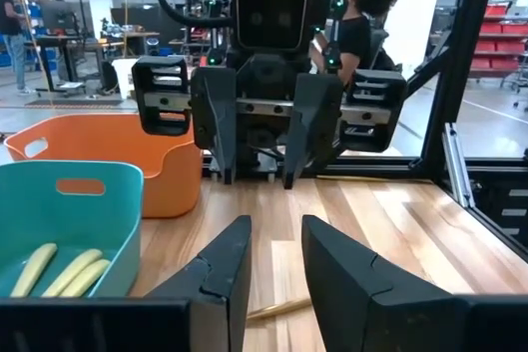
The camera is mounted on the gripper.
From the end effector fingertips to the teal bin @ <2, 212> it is 39.4 centimeters.
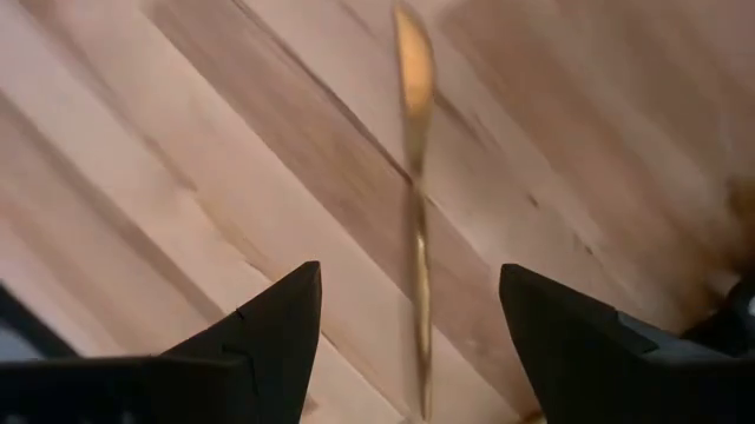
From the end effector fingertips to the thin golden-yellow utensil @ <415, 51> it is 11.5 centimeters.
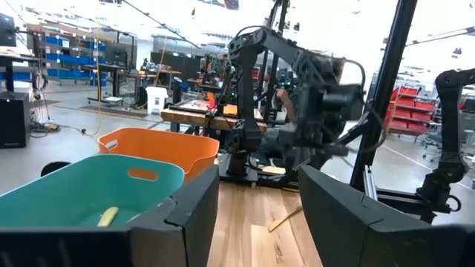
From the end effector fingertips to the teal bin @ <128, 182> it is 44.6 centimeters.
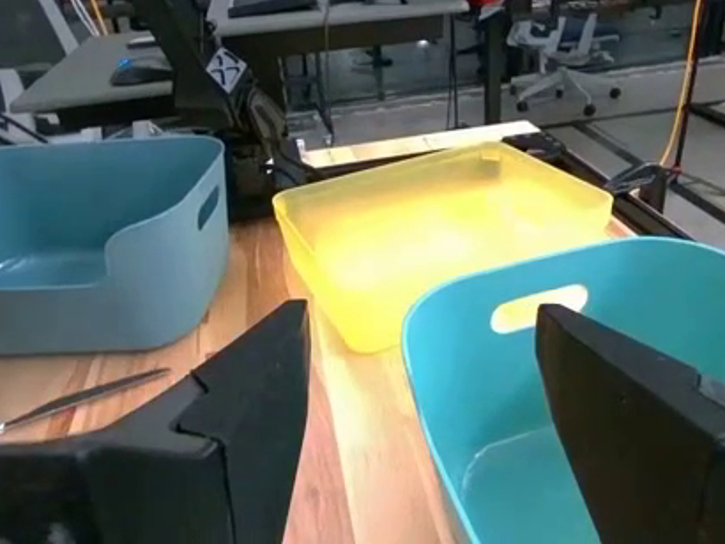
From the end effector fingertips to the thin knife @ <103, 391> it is 39.0 centimeters.
